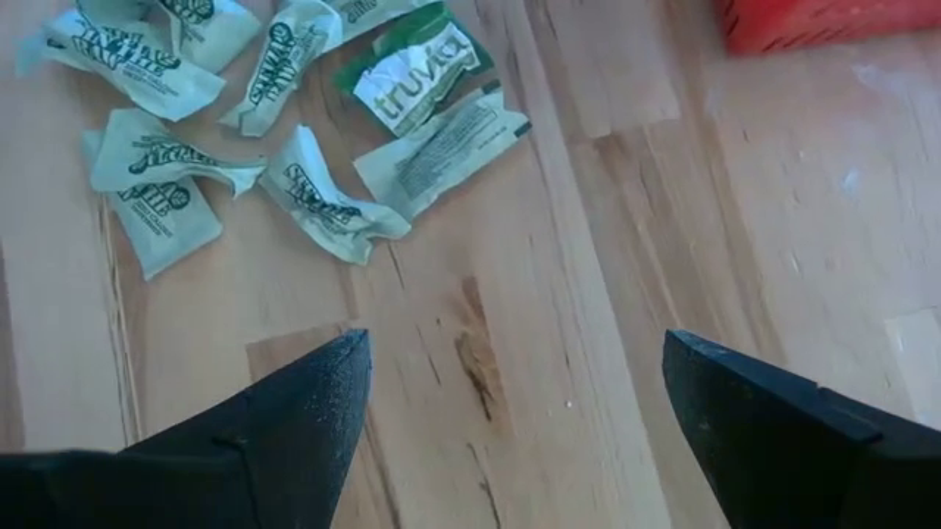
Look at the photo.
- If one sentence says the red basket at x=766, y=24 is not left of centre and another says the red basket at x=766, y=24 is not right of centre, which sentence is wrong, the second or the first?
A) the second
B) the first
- A
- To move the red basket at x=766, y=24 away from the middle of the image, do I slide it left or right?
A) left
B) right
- B
